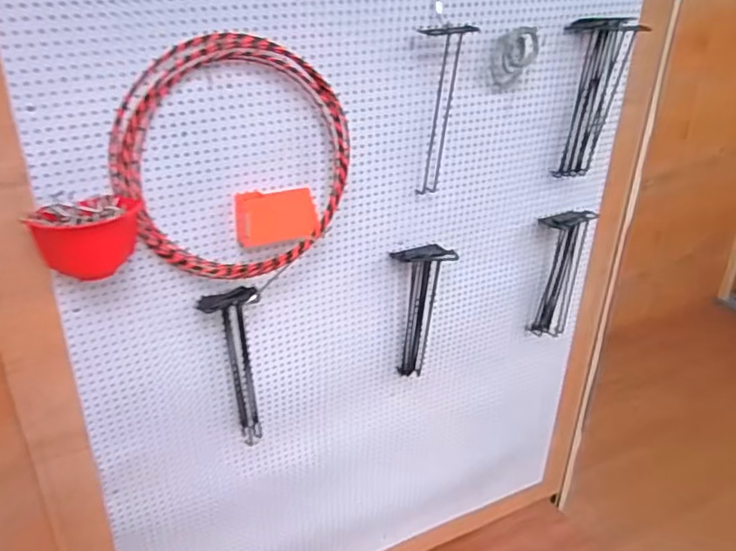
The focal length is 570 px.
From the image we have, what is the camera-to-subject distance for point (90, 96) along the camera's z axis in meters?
0.750

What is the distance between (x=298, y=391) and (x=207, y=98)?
631 mm

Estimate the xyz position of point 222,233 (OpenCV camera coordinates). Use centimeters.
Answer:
(-25.1, -7.2, 94.6)

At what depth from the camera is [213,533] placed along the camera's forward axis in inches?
49.21

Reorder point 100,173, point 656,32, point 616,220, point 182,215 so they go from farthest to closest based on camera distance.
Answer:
point 616,220, point 656,32, point 182,215, point 100,173

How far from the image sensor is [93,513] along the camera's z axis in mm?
1011

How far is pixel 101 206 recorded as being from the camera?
779mm

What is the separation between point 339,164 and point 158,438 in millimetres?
616

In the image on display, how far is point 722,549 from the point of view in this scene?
2061mm

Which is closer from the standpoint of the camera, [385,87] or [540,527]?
[385,87]

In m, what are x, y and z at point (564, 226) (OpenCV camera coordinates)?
(0.428, -0.113, 1.360)

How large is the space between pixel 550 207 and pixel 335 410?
25.96 inches

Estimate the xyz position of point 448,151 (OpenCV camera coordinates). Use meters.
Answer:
(0.145, -0.238, 1.116)

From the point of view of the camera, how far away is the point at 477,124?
113.8cm

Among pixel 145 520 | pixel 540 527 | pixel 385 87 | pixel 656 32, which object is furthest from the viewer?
pixel 540 527

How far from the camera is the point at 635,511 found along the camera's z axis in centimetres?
218.3

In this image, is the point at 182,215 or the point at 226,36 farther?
the point at 182,215

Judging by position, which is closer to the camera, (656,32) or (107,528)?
(107,528)

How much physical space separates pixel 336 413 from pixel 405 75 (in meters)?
0.727

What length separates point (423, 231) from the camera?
1179mm

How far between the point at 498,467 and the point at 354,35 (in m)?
1.231

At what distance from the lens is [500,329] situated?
144.2 centimetres

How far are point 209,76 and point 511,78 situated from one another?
59.4cm
